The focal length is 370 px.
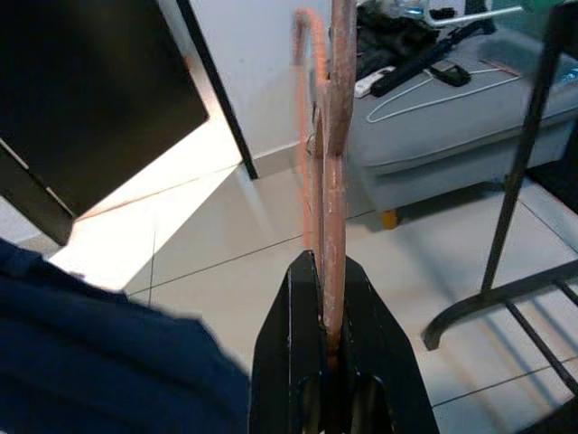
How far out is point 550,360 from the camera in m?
0.69

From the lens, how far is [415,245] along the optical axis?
1.04 metres

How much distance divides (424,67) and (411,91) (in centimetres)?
10.7

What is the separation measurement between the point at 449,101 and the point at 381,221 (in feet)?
1.34

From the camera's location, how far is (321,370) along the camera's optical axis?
0.06m

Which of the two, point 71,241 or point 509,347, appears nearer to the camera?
point 509,347

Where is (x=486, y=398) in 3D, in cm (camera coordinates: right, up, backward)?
(40.2, -37.5, -75.3)

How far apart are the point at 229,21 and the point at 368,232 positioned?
0.74m

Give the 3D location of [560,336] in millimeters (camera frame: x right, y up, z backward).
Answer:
(581, -262, -791)

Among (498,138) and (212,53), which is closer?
(498,138)

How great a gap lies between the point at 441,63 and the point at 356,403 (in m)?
1.04

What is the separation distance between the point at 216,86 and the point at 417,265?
0.83 meters

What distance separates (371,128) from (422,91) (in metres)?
0.17

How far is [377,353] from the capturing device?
67 mm

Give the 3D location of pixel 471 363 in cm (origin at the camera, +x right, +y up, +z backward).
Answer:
(39.9, -32.5, -80.5)

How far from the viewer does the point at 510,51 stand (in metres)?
0.91

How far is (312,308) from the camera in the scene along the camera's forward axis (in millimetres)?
73

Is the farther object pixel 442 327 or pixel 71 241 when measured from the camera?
pixel 71 241

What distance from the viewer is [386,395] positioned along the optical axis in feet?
0.20

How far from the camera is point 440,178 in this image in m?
0.91

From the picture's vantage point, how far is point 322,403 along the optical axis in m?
0.06
